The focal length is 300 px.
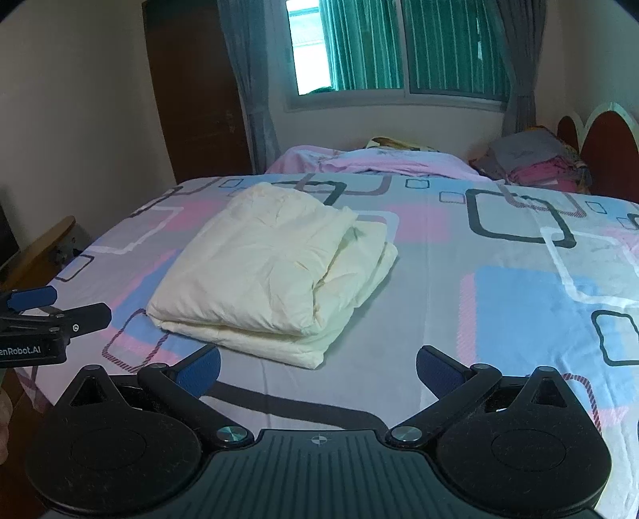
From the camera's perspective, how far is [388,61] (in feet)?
5.35

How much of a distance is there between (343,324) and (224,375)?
0.14m

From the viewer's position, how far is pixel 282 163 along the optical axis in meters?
1.35

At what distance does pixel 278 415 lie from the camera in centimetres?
25.7

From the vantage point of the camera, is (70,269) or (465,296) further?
(70,269)

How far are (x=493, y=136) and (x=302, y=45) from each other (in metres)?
1.52

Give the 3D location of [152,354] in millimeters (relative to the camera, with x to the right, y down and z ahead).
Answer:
(-220, 99, 332)

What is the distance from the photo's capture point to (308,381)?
283 mm

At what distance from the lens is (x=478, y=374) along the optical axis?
80mm

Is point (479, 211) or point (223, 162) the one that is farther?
point (223, 162)

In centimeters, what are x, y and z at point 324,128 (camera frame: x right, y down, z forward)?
(1.7, -107.4, 195.8)

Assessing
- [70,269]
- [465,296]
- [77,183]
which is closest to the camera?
[465,296]

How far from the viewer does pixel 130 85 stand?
1701mm

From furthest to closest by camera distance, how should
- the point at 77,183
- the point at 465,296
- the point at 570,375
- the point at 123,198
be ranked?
the point at 123,198 > the point at 77,183 > the point at 465,296 > the point at 570,375

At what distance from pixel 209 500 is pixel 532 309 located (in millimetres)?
412

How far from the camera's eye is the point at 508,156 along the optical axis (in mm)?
1367

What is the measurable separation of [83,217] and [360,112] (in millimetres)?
2157

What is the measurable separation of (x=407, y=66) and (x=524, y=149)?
0.97 m

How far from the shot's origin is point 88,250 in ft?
1.94

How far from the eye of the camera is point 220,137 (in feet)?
6.82

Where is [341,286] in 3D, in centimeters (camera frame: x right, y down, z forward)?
(2.1, 1.0, 33.7)

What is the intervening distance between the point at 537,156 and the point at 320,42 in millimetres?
1634

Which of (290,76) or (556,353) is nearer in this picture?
(556,353)
